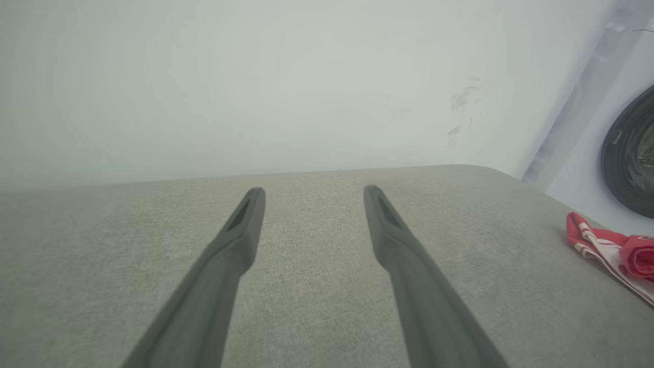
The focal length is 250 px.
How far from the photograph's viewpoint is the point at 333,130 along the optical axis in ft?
1.910

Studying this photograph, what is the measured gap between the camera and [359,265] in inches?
8.99

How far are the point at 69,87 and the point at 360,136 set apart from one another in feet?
1.784

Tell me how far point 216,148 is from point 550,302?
1.762ft

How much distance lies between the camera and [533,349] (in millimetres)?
180

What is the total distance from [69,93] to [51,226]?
0.272 meters

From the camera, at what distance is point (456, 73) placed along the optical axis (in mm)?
640

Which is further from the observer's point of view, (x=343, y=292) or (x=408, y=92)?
(x=408, y=92)

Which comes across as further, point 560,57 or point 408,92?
point 560,57

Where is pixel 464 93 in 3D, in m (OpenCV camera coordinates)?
(0.378, -0.217, 0.684)

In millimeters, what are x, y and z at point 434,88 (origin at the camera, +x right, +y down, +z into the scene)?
(275, -215, 636)

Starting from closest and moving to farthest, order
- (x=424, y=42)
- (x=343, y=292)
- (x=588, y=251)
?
(x=343, y=292) → (x=588, y=251) → (x=424, y=42)

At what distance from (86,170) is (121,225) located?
0.308m

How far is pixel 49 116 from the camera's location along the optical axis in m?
0.377

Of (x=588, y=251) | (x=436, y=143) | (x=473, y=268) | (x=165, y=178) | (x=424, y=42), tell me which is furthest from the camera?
(x=436, y=143)

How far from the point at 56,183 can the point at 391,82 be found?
0.686 m

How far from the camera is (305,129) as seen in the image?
1.814 feet

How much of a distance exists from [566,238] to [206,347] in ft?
1.475

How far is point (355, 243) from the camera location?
0.837 ft

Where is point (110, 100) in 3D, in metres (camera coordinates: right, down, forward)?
(-0.353, -0.118, 0.399)

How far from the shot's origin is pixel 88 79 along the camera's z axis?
0.376m

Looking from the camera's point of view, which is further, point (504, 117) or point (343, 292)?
point (504, 117)

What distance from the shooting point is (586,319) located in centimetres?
21.2
